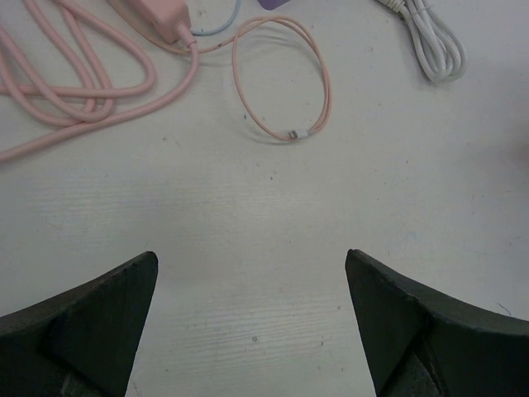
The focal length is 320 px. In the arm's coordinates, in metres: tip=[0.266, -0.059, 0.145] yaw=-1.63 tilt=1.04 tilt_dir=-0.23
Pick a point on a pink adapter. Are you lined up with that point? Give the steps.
Pink adapter: at (161, 15)
Spot straight below the gripper: (212, 255)
Error right in the picture: about -0.053 m
Error up in the picture: about 0.188 m
Picture right, in the arm's axes = (cos(yaw), sin(yaw)) = (cos(-1.63), sin(-1.63)) = (-0.059, -0.998)
Picture up, in the arm's axes = (-sin(yaw), cos(yaw)) = (0.998, -0.059)
Move = error right * picture right + error up * picture up = -0.053 * (-0.059, -0.998) + 0.188 * (0.998, -0.059) = (0.191, 0.042) m
New position = tip + move = (0.266, -0.059) + (0.191, 0.042) = (0.457, -0.017) m
Distance to move = sqrt(0.191^2 + 0.042^2) = 0.196 m
Lined up (within 0.02 m)? 0.196 >= 0.02, so no
